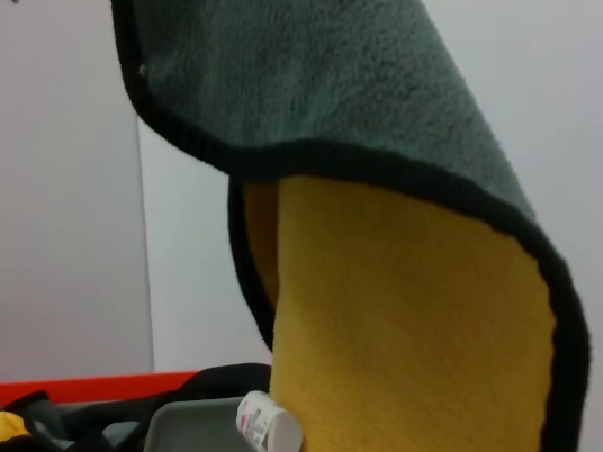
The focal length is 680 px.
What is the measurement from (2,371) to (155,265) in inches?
7.94

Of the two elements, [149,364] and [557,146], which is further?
[149,364]

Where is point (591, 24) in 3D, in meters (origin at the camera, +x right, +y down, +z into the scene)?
(0.193, -0.135, 0.462)

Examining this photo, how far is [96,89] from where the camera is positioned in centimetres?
80.5

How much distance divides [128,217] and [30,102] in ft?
0.54

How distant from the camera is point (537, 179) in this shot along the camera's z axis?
1.604 feet

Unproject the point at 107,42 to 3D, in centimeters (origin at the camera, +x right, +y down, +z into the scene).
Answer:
(-22.8, -21.6, 81.4)

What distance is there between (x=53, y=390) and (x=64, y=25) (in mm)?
406

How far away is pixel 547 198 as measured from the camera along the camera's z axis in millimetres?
484

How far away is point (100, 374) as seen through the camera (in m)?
0.78

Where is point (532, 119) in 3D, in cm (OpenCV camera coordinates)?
(16.5, -7.6, 49.1)

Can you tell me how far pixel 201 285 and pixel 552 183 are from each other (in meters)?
0.41

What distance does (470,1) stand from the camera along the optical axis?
0.52 metres

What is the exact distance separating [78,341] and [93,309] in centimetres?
3.9

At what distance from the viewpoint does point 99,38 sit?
0.81 m

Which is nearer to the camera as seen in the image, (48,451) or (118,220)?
(48,451)

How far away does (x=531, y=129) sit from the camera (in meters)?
0.49

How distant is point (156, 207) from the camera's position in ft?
2.68

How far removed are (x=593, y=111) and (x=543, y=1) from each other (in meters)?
0.09

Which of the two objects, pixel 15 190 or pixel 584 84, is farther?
pixel 15 190

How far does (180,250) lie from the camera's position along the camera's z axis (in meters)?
0.79
